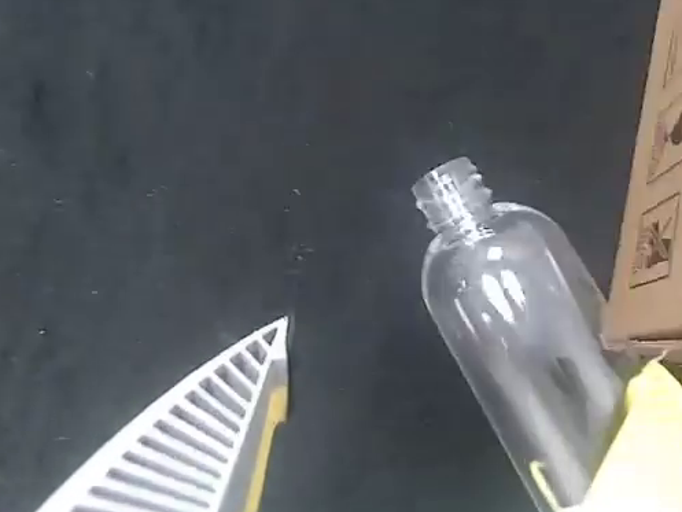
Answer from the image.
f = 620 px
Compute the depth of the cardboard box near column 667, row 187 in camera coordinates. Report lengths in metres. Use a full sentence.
Looking through the camera, the cardboard box near column 667, row 187 is about 0.170 metres away.
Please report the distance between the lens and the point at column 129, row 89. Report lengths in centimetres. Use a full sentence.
The point at column 129, row 89 is at a depth of 20.7 centimetres.
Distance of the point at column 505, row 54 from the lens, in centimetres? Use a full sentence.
The camera sees the point at column 505, row 54 at a depth of 20.9 centimetres.
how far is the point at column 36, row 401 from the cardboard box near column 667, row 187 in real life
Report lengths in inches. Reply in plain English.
Straight-line distance, the cardboard box near column 667, row 187 to the point at column 36, row 401: 7.5 inches.
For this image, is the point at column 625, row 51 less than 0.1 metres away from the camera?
no
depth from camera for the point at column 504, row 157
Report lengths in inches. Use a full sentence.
The range from the camera to the point at column 504, row 157 is 7.9 inches.
